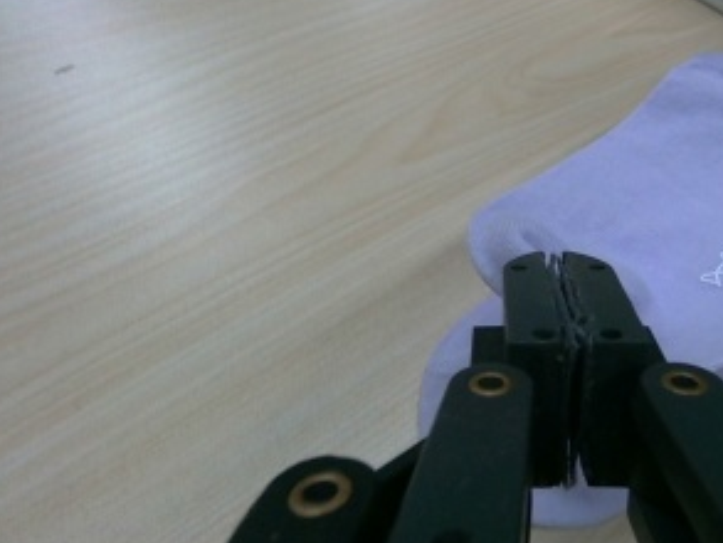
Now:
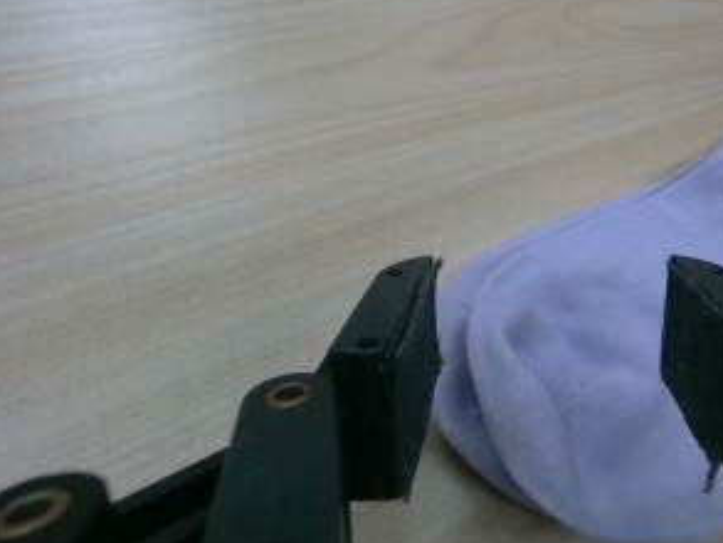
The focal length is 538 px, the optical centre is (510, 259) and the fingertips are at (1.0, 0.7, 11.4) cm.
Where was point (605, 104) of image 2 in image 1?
[548, 158]
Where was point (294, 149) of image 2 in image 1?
[298, 261]
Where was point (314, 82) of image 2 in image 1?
[305, 200]
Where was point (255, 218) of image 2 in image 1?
[278, 324]
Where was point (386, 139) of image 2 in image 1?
[368, 235]
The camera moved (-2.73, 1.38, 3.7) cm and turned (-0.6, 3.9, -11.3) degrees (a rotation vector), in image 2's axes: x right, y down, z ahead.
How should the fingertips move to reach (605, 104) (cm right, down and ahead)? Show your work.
In image 1: (548, 158)
Lens distortion: small
Corrected for the turn = (548, 158) rotated by (0.6, -3.9, 11.3) degrees = (531, 158)
Parallax in x = 531 - 605 = -74 px
Pixels from centre = 531 - 510 = 21 px
Depth = (focal length * move right - pixels from centre * move ahead) / parallax = (538 * (-2.73) - 21 * 3.7) / (-74) = (-1468.74 - 77.7) / (-74) = -1546.44 / (-74) = 20.9 cm
Right of the camera = (x - centre x) * depth / focal length = (605 - 510) * 20.9 / 538 = 3.7 cm
Down from the camera = (y - centre y) * depth / focal length = (104 - 259) * 20.9 / 538 = -6.0 cm
From the fingertips = (right, down, depth) - fingertips = (3.7, -6.0, 20.9) - (1.0, 0.7, 11.4) = (2.7, -6.7, 9.5) cm
Is that point where the fingertips would close? no
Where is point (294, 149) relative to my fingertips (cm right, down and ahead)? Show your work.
In image 1: (298, 261)
Lens distortion: small
Corrected for the turn = (298, 261) rotated by (0.6, -3.9, 11.3) degrees = (259, 209)
Parallax in y = 209 - 149 = 60 px
Pixels from centre = 209 - 259 = -50 px
Depth = (focal length * move down - pixels from centre * move ahead) / parallax = (538 * 1.38 - (-50) * 3.7) / 60 = (742.44 - (-185)) / 60 = 927.44 / 60 = 15.5 cm
Right of the camera = (x - centre x) * depth / focal length = (294 - 510) * 15.5 / 538 = -6.2 cm
Down from the camera = (y - centre y) * depth / focal length = (149 - 259) * 15.5 / 538 = -3.2 cm
From the fingertips = (right, down, depth) - fingertips = (-6.2, -3.2, 15.5) - (1.0, 0.7, 11.4) = (-7.2, -3.9, 4.1) cm
Is that point where the fingertips would close? no
